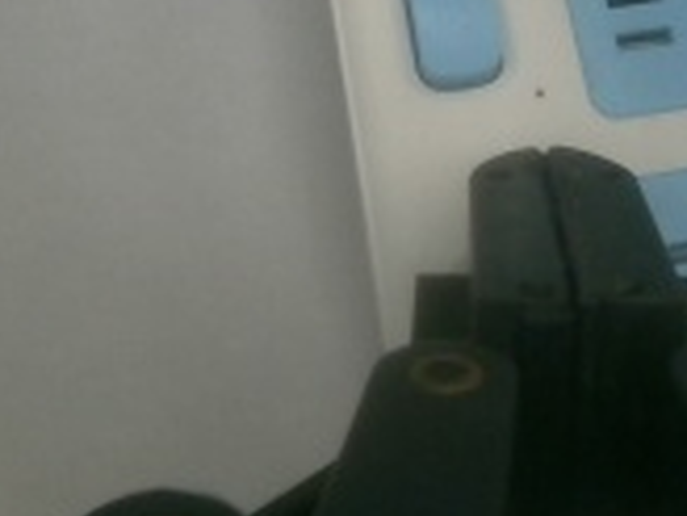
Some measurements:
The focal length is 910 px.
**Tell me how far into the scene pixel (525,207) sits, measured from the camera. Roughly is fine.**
The camera is 9 centimetres from pixel (525,207).

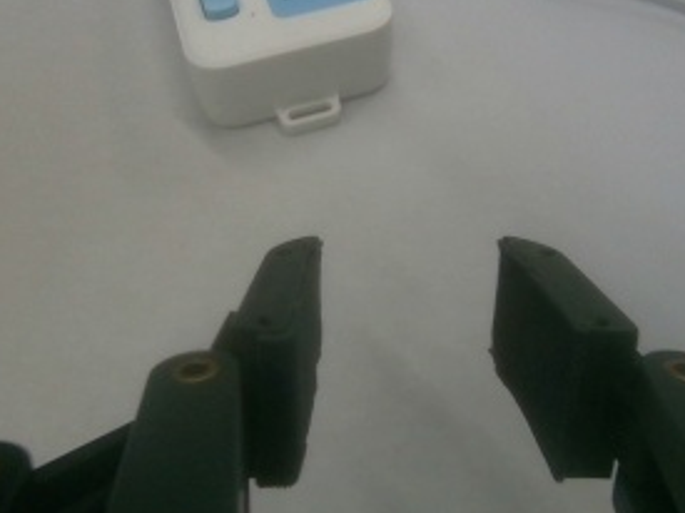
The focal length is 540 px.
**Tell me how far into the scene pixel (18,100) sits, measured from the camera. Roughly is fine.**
The camera is 20 centimetres from pixel (18,100).

